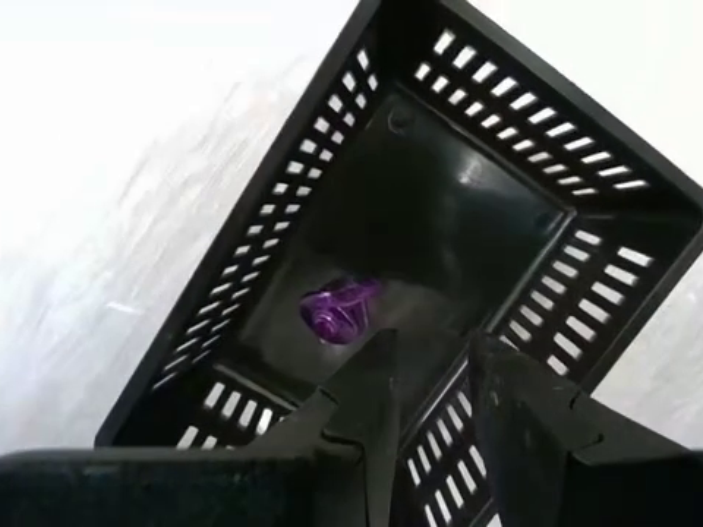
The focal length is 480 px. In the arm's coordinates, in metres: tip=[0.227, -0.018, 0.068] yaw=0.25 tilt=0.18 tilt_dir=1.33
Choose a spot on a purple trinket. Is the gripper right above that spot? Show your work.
Purple trinket: at (340, 311)
Spot straight below the gripper: (403, 283)
Error right in the image ≈ -0.024 m
Error up in the image ≈ -0.009 m
Image right, in the arm's axes = (cos(yaw), sin(yaw)) = (cos(0.25), sin(0.25)) = (0.969, 0.247)
Image up, in the arm's axes = (-sin(yaw), cos(yaw)) = (-0.247, 0.969)
Move = error right · image right + error up · image up = -0.024 · (0.969, 0.247) + (-0.009) · (-0.247, 0.969) = (-0.021, -0.015) m
Target = tip + move = (0.227, -0.018) + (-0.021, -0.015) = (0.206, -0.033) m
Length of the move = √((-0.021)² + (-0.015)²) = 0.026 m
Lined up (within 0.02 m)? 0.026 ≥ 0.02, so no
